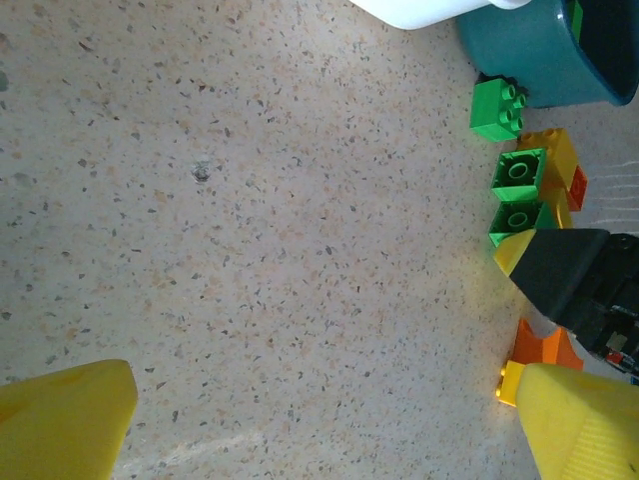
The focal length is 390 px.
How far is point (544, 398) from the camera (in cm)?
8.2
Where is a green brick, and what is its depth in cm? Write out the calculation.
Location: (497, 102)
Endpoints: (494, 141), (502, 79)
Size in pixels = √((502 − 494)² + (141 − 79)²) = 63 px
True size ≈ 4.2 cm
Depth = focal length × true size / size in pixels = 390 × 4.2 / 63 = 26.0 cm
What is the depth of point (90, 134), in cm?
12.7
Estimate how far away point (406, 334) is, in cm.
23.2
